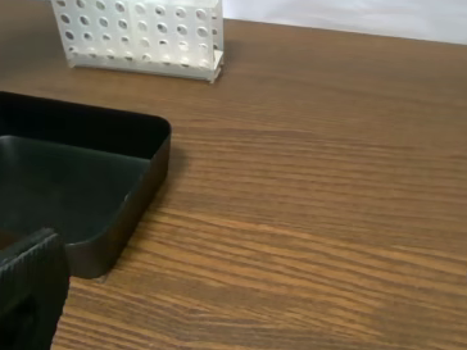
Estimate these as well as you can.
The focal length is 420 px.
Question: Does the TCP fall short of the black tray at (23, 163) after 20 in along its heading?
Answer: no

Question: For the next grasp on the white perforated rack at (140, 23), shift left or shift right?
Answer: Left, judging by the image.

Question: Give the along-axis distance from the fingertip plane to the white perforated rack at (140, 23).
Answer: Looks like 35 cm.

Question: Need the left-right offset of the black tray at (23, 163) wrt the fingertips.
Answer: 22 cm to the left, approximately.

